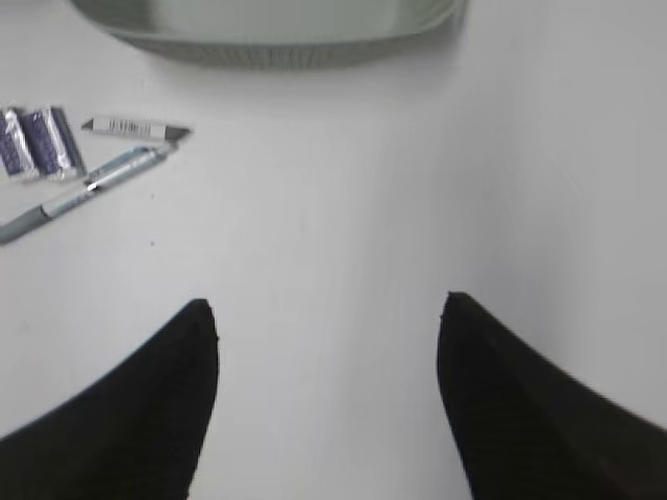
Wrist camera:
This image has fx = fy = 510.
Query: does the pen at [83, 193] sit further than 82 centimetres away from the lens
Result: no
Query: Tell me the distance between the camera and point [257, 440]. Use cm.
Result: 36.9 centimetres
Query: i need the depth for point [82, 59]
Use cm.
Result: 33.5 centimetres
Query: Which sits closer to the camera, point [125, 384] or point [110, 138], in this frame?
Result: point [125, 384]
Query: Report the depth value at point [639, 35]. Use cm.
Result: 35.8 centimetres
Query: Need depth of point [311, 347] from the camera. Use cm.
Result: 36.4 centimetres
